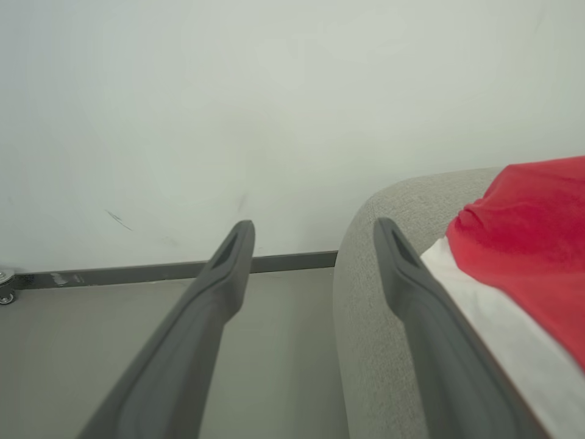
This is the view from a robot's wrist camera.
How much more distant than the spot at (x=475, y=182) is the spot at (x=161, y=50)? I need it in inches. Answer: 7.9
Depth estimate for the spot at (x=44, y=105), please. I need it in inches. Answer: 21.4
Quick one: depth of the spot at (x=473, y=189)? I need it in inches. Answer: 11.4
Tell me the distance from the viewpoint to the spot at (x=384, y=41). I need it in inches. Answer: 19.5
How far does the camera sit from the spot at (x=281, y=341)? I need it in inches. Answer: 22.9
From this vantage point, how far off is the spot at (x=492, y=225)? I need it in inches. Answer: 6.5
Please estimate how far the spot at (x=475, y=182) lies from the spot at (x=473, y=189). I need it in inches. Answer: 0.8
